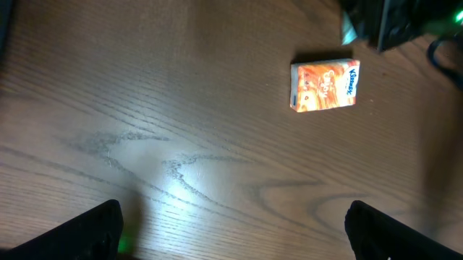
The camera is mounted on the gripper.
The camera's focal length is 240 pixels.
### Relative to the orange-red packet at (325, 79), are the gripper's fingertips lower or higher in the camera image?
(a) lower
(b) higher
(a)

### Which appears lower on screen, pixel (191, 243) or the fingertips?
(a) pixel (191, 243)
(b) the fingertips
(a)

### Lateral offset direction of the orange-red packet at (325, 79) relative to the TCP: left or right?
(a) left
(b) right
(b)

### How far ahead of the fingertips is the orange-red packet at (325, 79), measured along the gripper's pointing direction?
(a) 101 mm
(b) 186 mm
(b)

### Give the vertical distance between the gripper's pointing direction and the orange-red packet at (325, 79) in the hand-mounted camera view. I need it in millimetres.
Up 9 mm

